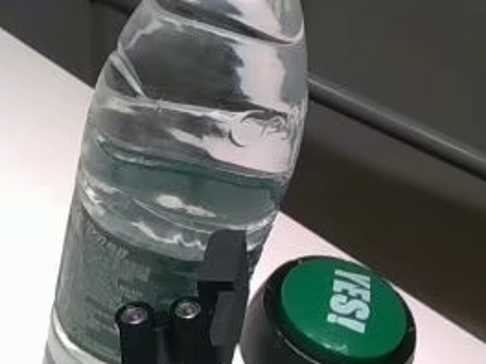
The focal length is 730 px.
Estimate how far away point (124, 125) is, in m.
0.19
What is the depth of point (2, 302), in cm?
31.3
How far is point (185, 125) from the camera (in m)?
0.19
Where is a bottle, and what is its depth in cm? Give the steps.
Location: (172, 195)
Opposite edges: (83, 136), (284, 197)
Apparent size = sqrt((284 - 83)**2 + (197 - 136)**2) = 210 px
Actual size ~ 5.9 cm
Depth = focal length * actual size / apparent size = 730 * 5.9 / 210 = 20.5 cm
